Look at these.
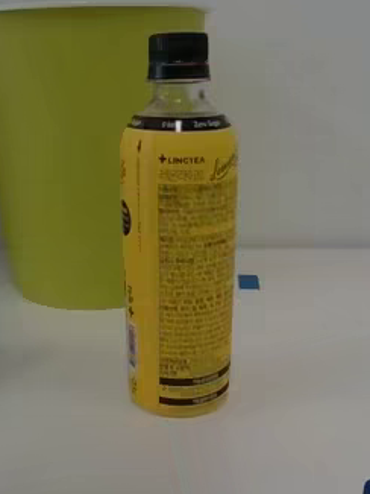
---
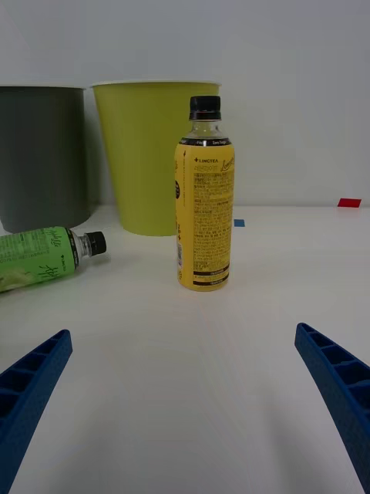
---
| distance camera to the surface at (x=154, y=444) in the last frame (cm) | 20 |
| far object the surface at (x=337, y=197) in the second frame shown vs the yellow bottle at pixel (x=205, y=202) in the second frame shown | surface at (x=337, y=197) in the second frame shown |
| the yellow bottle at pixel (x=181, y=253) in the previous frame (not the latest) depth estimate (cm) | 31 |
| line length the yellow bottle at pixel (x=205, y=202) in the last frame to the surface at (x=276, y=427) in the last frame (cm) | 20 |
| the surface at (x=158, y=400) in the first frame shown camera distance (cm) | 34 |
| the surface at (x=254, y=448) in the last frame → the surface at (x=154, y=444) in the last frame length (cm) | 7 |
